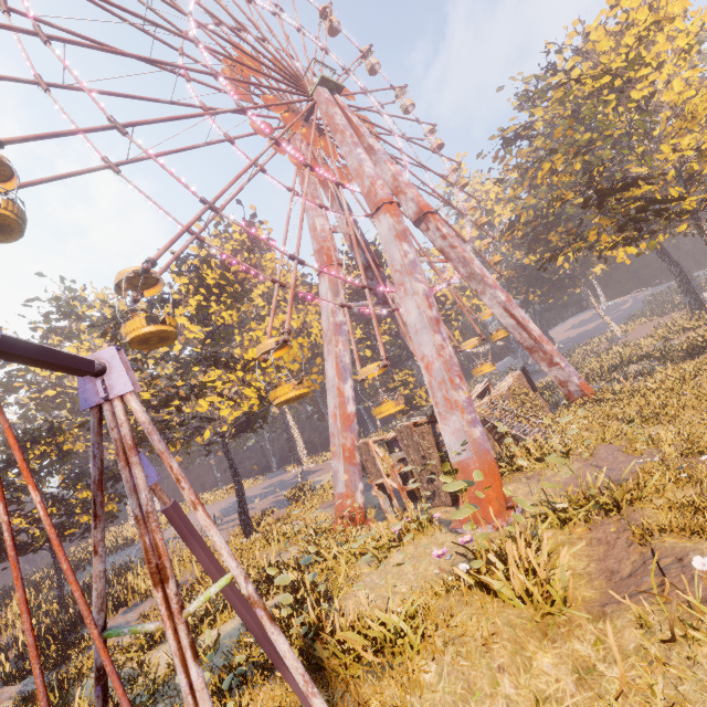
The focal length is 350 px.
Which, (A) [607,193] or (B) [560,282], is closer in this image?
(A) [607,193]

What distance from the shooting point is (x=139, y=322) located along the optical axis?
1167cm

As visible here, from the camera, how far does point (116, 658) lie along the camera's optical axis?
13328mm

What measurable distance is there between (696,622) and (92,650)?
20657 mm

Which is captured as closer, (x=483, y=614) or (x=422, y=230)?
(x=483, y=614)

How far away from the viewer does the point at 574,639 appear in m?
5.74

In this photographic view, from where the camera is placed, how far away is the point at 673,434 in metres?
13.2

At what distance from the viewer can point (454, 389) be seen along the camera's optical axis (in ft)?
46.9

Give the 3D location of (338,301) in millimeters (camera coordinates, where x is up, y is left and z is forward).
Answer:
(3409, 969, 22969)

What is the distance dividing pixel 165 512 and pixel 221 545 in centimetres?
72

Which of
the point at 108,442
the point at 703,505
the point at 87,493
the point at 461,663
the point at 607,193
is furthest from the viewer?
the point at 108,442

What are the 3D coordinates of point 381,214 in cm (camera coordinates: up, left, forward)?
(772, -157, 1969)

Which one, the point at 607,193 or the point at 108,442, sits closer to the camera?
the point at 607,193

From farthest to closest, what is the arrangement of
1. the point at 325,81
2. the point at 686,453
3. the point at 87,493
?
the point at 325,81 > the point at 87,493 > the point at 686,453

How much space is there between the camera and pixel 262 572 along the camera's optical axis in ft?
51.7

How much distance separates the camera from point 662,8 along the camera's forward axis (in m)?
18.0

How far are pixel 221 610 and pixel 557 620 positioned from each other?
39.6 ft

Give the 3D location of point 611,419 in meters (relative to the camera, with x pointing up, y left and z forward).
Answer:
(-3.33, -13.07, 17.91)

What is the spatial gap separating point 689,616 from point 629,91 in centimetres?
2425

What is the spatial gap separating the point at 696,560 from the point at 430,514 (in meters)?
8.53

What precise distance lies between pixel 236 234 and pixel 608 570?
53572 millimetres

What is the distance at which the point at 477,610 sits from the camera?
6.61 metres

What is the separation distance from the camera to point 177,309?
944 inches
